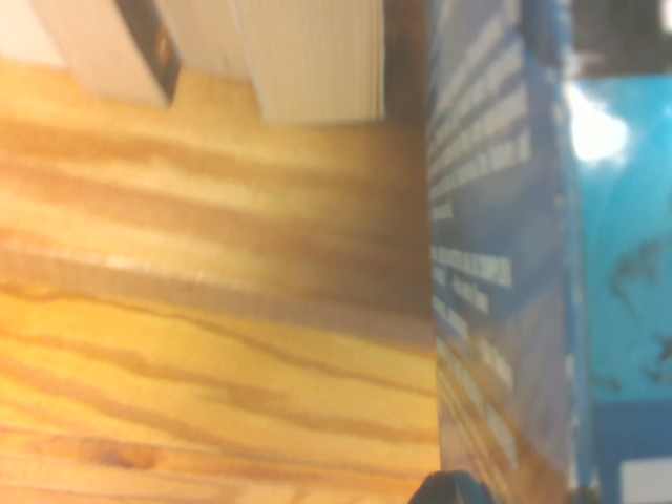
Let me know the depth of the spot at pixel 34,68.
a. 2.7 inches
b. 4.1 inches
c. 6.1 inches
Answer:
c
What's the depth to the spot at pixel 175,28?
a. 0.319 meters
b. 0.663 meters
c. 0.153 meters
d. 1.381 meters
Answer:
c
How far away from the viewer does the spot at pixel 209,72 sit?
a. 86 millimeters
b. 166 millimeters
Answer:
b
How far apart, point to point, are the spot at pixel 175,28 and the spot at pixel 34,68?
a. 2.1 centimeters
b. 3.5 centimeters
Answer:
b
